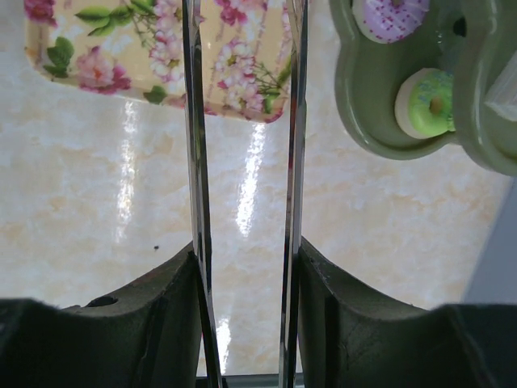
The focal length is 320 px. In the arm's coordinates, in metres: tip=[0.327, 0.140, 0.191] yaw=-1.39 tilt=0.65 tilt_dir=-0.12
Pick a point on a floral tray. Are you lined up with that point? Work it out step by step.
Floral tray: at (98, 46)
Where the gripper would land if it went straight down: (213, 173)
Offset right in the image ~ -0.093 m
Offset up in the image ~ 0.110 m
Image right, in the arm's axes = (cos(yaw), sin(yaw)) = (cos(-1.39), sin(-1.39)) = (0.180, -0.984)
Image up, in the arm's axes = (-sin(yaw), cos(yaw)) = (0.984, 0.180)
Move = offset right * image right + offset up * image up = -0.093 * (0.180, -0.984) + 0.110 * (0.984, 0.180) = (0.091, 0.111) m
New position = tip + move = (0.327, 0.140) + (0.091, 0.111) = (0.418, 0.251) m
Length of the move = sqrt(0.091**2 + 0.111**2) = 0.144 m
Lined up (within 0.02 m)? 0.144 >= 0.02, so no
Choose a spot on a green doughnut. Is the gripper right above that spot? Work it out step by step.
Green doughnut: at (424, 97)
Where the gripper would land if it went straight down: (213, 173)
Offset right in the image ~ 0.201 m
Offset up in the image ~ 0.075 m
Image right, in the arm's axes = (cos(yaw), sin(yaw)) = (cos(-1.39), sin(-1.39)) = (0.180, -0.984)
Image up, in the arm's axes = (-sin(yaw), cos(yaw)) = (0.984, 0.180)
Move = offset right * image right + offset up * image up = 0.201 * (0.180, -0.984) + 0.075 * (0.984, 0.180) = (0.110, -0.184) m
New position = tip + move = (0.327, 0.140) + (0.110, -0.184) = (0.437, -0.044) m
Length of the move = sqrt(0.110**2 + (-0.184)**2) = 0.214 m
Lined up (within 0.02 m)? 0.214 >= 0.02, so no
